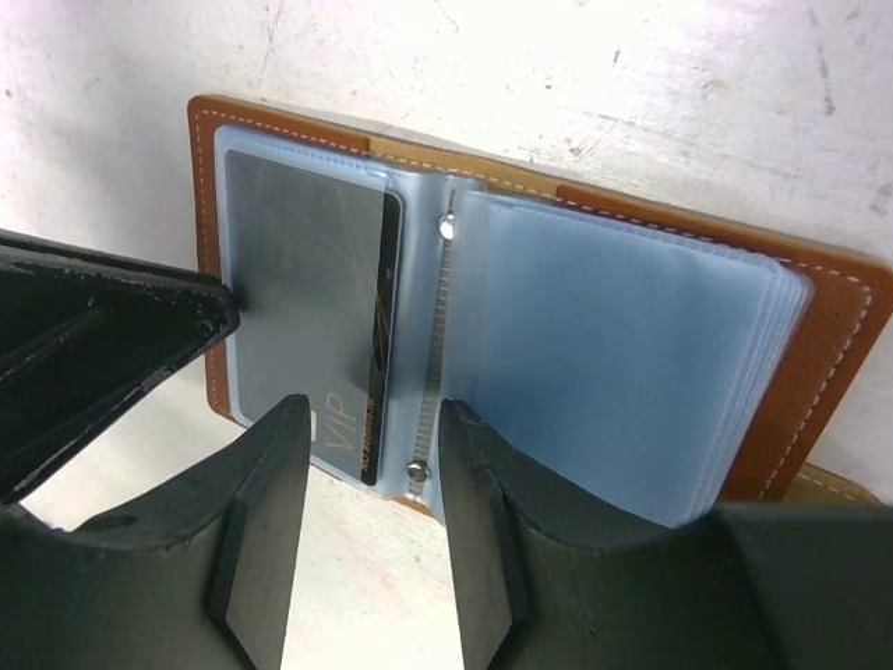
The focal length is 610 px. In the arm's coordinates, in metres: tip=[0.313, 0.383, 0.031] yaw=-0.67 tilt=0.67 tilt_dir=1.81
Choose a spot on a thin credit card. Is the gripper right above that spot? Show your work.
Thin credit card: at (313, 224)
Going straight down, the gripper lands at: (391, 391)
Offset right in the picture ~ -0.024 m
Offset up in the picture ~ 0.040 m
Picture right, in the arm's axes = (cos(yaw), sin(yaw)) = (cos(-0.67), sin(-0.67)) = (0.784, -0.621)
Picture up, in the arm's axes = (-sin(yaw), cos(yaw)) = (0.621, 0.784)
Move = offset right * picture right + offset up * picture up = -0.024 * (0.784, -0.621) + 0.040 * (0.621, 0.784) = (0.006, 0.046) m
New position = tip + move = (0.313, 0.383) + (0.006, 0.046) = (0.319, 0.429) m
Distance to move = sqrt(0.006**2 + 0.046**2) = 0.046 m
Lined up (within 0.02 m)? 0.046 >= 0.02, so no
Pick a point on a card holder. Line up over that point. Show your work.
Card holder: at (851, 285)
Going straight down, the gripper lands at: (391, 391)
Offset right in the picture ~ 0.086 m
Offset up in the picture ~ 0.046 m
Picture right, in the arm's axes = (cos(yaw), sin(yaw)) = (cos(-0.67), sin(-0.67)) = (0.784, -0.621)
Picture up, in the arm's axes = (-sin(yaw), cos(yaw)) = (0.621, 0.784)
Move = offset right * picture right + offset up * picture up = 0.086 * (0.784, -0.621) + 0.046 * (0.621, 0.784) = (0.096, -0.017) m
New position = tip + move = (0.313, 0.383) + (0.096, -0.017) = (0.409, 0.366) m
Distance to move = sqrt(0.096**2 + (-0.017)**2) = 0.097 m
Lined up to begin with (within 0.02 m)? 0.097 >= 0.02, so no
